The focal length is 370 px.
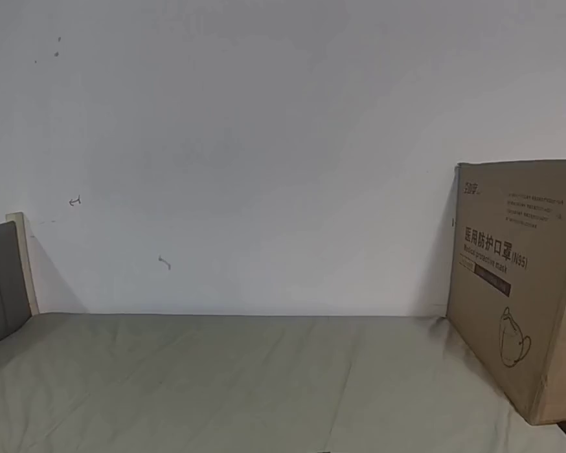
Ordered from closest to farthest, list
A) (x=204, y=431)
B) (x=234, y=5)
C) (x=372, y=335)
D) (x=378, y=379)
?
1. (x=204, y=431)
2. (x=378, y=379)
3. (x=372, y=335)
4. (x=234, y=5)

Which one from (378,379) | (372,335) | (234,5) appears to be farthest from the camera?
(234,5)

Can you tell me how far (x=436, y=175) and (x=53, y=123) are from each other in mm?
1300

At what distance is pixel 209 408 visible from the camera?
2.065 feet

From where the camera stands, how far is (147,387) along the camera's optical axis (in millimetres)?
703

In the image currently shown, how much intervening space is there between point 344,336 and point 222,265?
45.0 centimetres

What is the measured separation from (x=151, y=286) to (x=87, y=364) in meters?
0.412

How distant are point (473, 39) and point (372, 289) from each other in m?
0.884

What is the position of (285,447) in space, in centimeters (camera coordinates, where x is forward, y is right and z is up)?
(51.4, -0.3, -34.9)

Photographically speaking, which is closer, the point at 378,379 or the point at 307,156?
the point at 378,379

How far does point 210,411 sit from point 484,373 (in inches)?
24.51

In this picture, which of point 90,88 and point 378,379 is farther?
point 90,88

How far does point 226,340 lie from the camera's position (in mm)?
948

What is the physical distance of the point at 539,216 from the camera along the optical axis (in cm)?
59.0

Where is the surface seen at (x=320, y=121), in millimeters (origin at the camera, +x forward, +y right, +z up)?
(1081, 106, 314)

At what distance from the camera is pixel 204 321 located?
1.087 m

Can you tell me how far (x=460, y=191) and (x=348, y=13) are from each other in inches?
25.62

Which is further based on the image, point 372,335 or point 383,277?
point 383,277

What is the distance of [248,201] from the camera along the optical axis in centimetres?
113.1

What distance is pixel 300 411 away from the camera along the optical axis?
61.5 cm

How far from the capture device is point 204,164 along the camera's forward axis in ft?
3.703

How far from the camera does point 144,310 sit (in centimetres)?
120.8

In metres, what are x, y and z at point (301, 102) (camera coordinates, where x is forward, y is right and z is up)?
(1.079, 0.048, 0.373)
